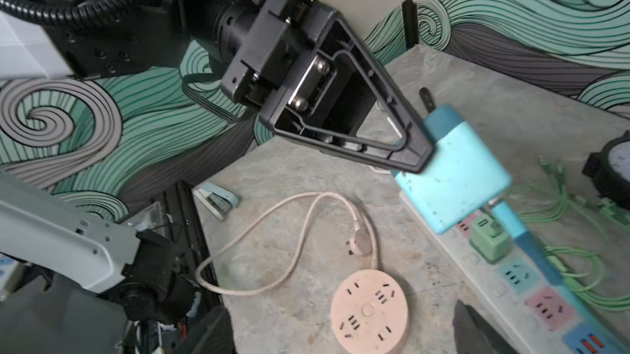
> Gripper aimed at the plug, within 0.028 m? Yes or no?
No.
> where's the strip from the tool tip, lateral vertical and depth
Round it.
Right: 0.22 m; down: 0.21 m; forward: 0.12 m.
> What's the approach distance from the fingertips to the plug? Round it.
0.05 m.
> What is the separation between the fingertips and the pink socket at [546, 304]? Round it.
0.35 m.
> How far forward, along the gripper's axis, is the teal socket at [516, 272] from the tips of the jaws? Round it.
0.19 m.
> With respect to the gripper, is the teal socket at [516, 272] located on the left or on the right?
Right.
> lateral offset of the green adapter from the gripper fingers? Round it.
Right: 0.18 m.
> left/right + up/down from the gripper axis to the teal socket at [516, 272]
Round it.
Right: 0.22 m; down: 0.19 m.
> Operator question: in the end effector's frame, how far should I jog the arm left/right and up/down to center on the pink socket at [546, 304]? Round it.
Right: 0.23 m; down: 0.20 m.
